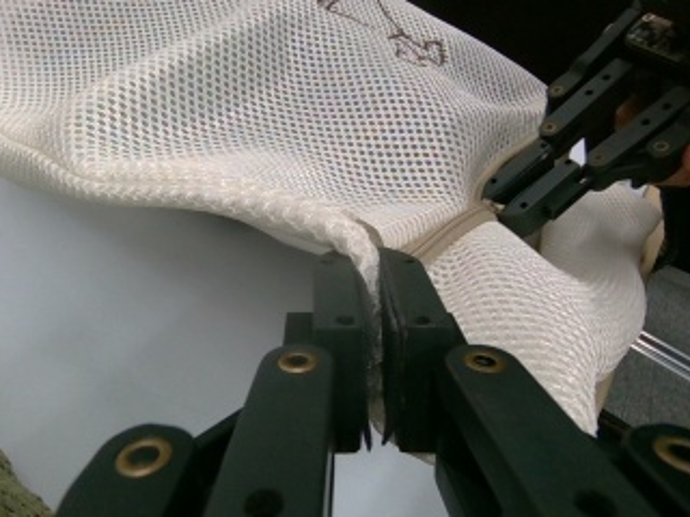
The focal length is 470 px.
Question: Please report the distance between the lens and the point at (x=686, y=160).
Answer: 19.5 centimetres

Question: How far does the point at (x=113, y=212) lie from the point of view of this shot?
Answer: 27.8 centimetres

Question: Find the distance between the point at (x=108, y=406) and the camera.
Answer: 20.1 centimetres

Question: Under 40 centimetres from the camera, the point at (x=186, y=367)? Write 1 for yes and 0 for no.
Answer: 1

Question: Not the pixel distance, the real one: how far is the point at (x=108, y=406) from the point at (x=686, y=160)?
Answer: 26.4 centimetres

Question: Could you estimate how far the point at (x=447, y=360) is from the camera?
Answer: 7.2 centimetres

